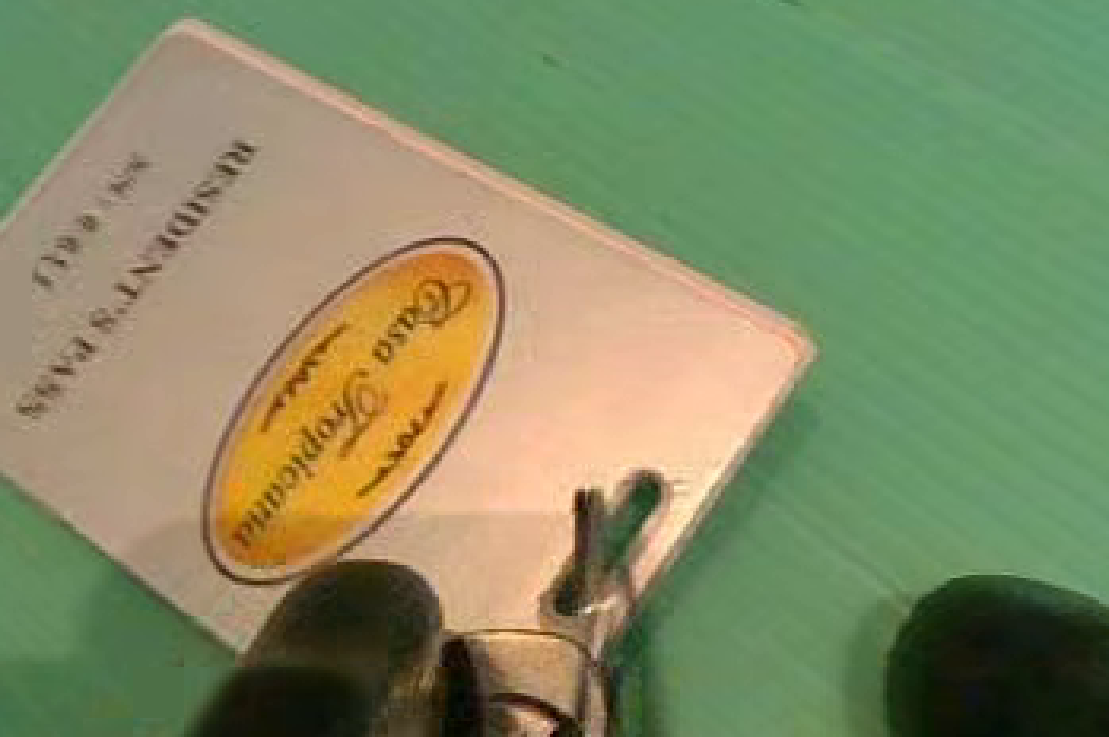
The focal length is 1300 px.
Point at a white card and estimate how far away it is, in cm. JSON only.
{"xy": [268, 338], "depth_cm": 13.2}
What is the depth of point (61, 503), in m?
0.132
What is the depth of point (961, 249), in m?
0.141
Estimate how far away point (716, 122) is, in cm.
15.2
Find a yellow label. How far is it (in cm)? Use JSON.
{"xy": [341, 427], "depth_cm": 12.6}
